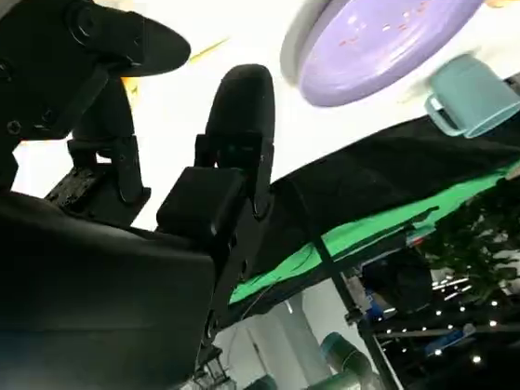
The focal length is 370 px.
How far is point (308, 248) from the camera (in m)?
0.871
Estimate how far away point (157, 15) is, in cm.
23.8
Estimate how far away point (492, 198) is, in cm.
331.2
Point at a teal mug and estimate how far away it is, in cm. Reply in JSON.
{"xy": [473, 97], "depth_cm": 47.3}
